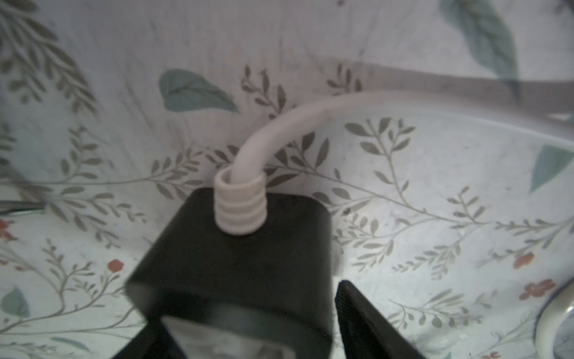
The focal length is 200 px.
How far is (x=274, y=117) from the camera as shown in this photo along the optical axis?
64 millimetres

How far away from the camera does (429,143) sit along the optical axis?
0.215 ft

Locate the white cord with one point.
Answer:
(279, 124)

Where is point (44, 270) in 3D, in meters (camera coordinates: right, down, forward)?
(-0.117, 0.045, 0.103)

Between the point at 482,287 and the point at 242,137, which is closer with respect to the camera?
the point at 242,137

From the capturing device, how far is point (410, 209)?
0.257ft

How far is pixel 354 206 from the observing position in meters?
0.078

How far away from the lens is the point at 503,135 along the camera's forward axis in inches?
2.50

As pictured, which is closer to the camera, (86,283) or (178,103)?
(178,103)

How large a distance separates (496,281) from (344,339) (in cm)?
7.8

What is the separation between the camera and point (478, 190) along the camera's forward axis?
0.241ft

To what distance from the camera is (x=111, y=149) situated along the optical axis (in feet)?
0.229

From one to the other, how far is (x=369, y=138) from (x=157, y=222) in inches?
3.44

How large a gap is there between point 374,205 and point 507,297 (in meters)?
0.096

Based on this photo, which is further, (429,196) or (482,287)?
(482,287)

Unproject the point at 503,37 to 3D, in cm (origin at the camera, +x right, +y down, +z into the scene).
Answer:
(6.0, -3.4, 5.2)

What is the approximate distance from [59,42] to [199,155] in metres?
0.046

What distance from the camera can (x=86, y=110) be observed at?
0.063 metres
